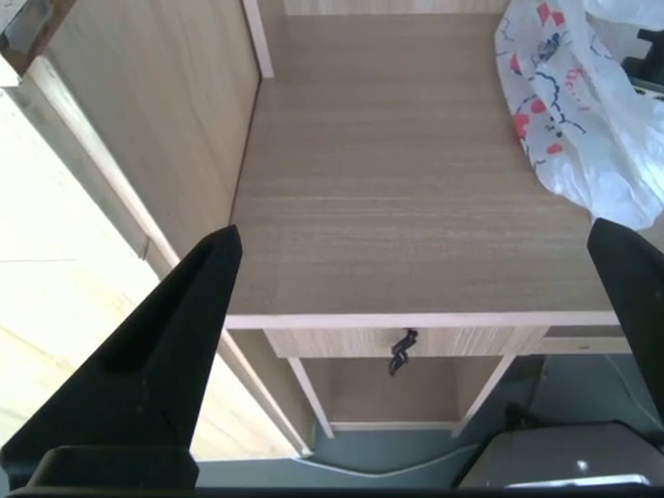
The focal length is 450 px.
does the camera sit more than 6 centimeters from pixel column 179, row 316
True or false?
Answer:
true
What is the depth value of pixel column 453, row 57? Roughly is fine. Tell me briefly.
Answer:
58 centimeters from the camera.
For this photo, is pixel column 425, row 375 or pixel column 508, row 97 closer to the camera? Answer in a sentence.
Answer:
The closer one is pixel column 508, row 97.
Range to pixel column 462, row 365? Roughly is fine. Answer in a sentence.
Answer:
It's 83 centimeters away.
